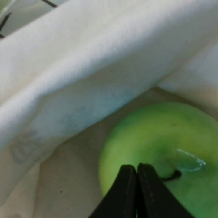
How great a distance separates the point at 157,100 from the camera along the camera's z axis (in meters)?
0.166

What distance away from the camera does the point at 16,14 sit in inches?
6.42

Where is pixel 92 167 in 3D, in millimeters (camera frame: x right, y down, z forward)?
(-10, 35, 165)

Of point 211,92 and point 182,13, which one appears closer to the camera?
point 182,13

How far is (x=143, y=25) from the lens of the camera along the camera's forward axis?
10.3cm

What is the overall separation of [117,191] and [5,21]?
12.5 centimetres

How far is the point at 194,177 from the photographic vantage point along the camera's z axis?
0.121 m

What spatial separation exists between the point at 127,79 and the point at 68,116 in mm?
34

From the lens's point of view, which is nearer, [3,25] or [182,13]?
[182,13]

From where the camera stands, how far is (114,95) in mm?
141

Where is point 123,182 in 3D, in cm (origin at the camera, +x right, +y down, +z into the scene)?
(0.5, 2.4, 8.9)

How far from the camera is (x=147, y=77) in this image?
142 millimetres

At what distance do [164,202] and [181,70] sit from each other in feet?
0.308

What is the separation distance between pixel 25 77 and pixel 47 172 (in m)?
0.068

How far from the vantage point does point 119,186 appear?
86 millimetres

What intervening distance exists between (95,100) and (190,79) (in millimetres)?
57

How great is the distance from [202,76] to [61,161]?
0.312ft

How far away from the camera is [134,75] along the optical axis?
136 millimetres

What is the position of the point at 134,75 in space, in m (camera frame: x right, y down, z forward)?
(0.013, -0.017, 0.135)

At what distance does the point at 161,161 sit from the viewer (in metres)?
0.121
